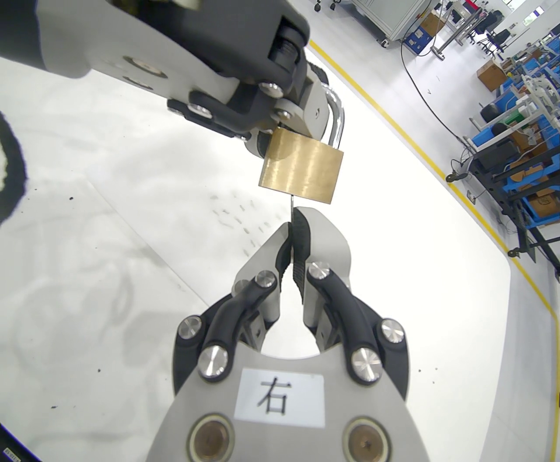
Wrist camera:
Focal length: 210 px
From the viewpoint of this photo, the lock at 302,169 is 11.4 cm away.
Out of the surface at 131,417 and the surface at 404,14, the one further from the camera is the surface at 404,14.
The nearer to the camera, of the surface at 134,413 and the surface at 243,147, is the surface at 134,413.
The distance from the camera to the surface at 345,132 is 34.8 cm.
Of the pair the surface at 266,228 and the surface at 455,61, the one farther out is the surface at 455,61.
